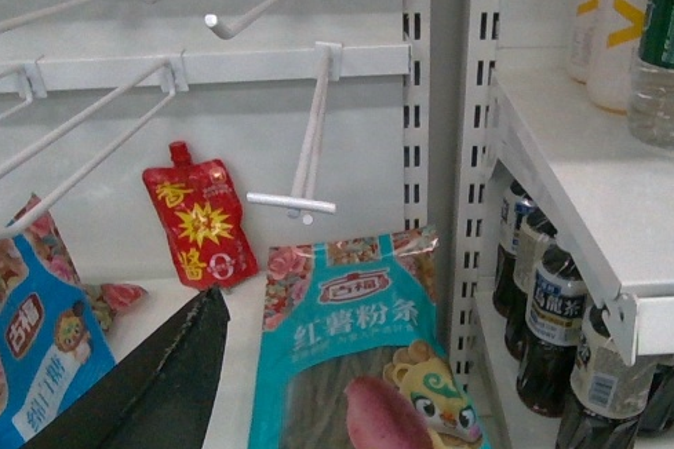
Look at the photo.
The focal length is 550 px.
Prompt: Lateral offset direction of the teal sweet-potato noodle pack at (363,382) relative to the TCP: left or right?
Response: Relative to my fingers, the teal sweet-potato noodle pack at (363,382) is on my left.

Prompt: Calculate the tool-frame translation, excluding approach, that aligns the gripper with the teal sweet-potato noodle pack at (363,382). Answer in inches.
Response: Aligning the claw with the teal sweet-potato noodle pack at (363,382) in the tool frame takes 1.5 in left and 11.8 in down.

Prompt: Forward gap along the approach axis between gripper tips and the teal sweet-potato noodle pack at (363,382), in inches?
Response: The forward offset of the teal sweet-potato noodle pack at (363,382) from the gripper's fingertips along the gripper's pointing direction is 9.3 in.

